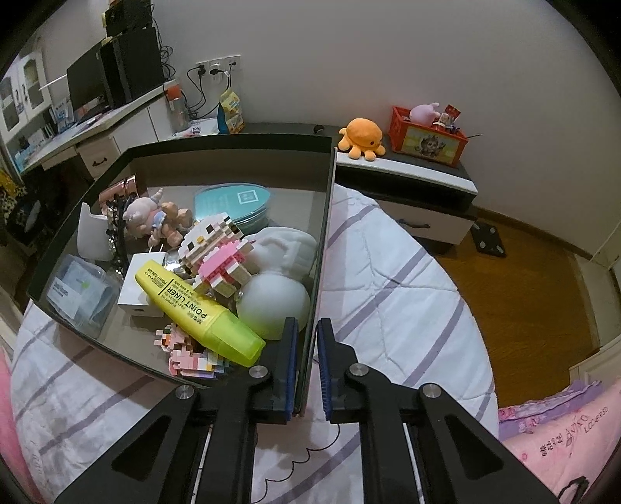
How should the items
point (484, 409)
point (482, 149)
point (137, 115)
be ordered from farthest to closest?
1. point (482, 149)
2. point (137, 115)
3. point (484, 409)

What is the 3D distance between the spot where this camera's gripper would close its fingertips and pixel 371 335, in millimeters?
53

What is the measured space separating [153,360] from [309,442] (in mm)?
122

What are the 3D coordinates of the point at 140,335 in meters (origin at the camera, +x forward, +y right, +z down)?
(0.149, -0.129, 0.054)

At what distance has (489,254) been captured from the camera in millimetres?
1064

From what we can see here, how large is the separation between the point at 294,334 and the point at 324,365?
0.073 ft

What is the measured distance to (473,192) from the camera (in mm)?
766

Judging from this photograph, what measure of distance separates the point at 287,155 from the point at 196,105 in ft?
3.79

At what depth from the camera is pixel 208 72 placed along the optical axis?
0.79 metres

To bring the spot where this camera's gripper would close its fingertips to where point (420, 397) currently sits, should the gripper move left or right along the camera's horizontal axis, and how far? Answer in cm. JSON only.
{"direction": "right", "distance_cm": 3.6}

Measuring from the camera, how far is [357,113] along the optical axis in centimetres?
93.3

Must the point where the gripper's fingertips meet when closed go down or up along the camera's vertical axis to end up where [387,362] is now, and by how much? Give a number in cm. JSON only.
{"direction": "down", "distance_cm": 2.8}

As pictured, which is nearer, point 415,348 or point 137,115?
point 415,348

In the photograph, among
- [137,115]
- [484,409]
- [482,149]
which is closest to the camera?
[484,409]

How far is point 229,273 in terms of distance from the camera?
0.399 ft

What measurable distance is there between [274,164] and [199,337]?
188 millimetres

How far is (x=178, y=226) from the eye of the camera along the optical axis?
0.613ft

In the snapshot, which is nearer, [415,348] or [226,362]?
[226,362]

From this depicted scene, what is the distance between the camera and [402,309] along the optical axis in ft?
0.54

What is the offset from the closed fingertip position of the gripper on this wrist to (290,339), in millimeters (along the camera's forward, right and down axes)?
(-33, -7, -6)

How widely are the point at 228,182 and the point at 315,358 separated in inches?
8.04

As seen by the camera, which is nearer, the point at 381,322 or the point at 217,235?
the point at 217,235

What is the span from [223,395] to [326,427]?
0.09m

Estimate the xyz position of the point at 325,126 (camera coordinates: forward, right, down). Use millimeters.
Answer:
(968, 95, -643)

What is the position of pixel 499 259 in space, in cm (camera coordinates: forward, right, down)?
(104.7, 112.1, -3.9)

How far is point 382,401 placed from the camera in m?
0.06

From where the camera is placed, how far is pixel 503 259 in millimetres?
1048
